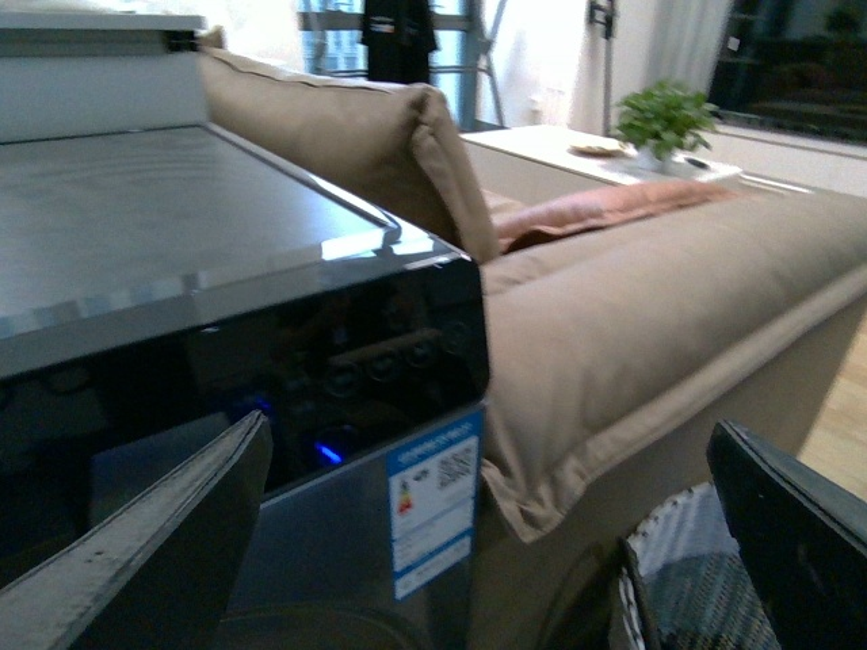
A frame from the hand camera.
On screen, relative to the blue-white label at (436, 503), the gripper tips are higher.
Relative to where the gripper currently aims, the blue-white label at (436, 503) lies 0.008 meters left and 0.204 meters down.
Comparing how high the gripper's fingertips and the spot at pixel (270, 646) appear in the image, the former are higher.
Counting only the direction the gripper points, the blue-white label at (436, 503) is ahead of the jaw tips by 0.169 meters.
